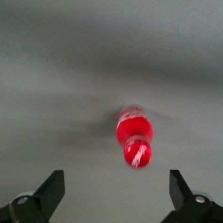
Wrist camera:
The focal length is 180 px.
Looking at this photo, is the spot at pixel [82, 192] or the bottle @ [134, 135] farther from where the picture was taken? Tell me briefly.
The spot at pixel [82, 192] is the more distant one.

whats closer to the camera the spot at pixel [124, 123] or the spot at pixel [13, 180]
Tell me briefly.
The spot at pixel [124, 123] is closer to the camera.

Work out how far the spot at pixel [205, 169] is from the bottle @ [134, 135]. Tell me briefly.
Roughly 9.2 inches in a straight line.

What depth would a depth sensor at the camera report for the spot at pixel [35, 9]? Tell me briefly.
The camera is 12.5 inches from the spot at pixel [35, 9].

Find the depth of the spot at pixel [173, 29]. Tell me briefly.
12.0 inches, roughly.

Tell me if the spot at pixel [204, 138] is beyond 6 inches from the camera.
Yep

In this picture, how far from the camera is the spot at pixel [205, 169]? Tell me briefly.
Depth: 13.5 inches.

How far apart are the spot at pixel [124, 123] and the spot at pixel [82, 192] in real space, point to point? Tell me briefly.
I get 8.5 inches.

